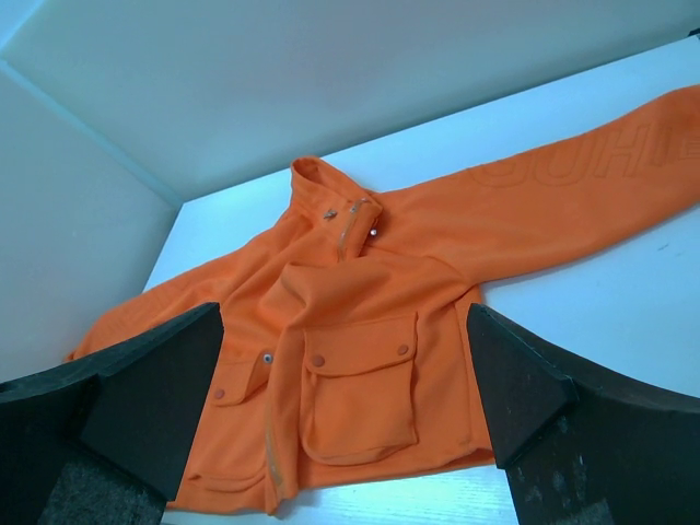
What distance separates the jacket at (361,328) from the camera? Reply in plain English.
Depth: 593 mm.
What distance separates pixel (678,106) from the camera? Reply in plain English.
Depth: 533 mm.
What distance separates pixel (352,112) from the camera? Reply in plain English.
Depth: 855 mm.
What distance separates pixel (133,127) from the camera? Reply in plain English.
Depth: 962 mm.
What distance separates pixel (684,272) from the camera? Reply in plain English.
Depth: 457 mm.
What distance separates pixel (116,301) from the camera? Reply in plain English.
Depth: 969 mm.
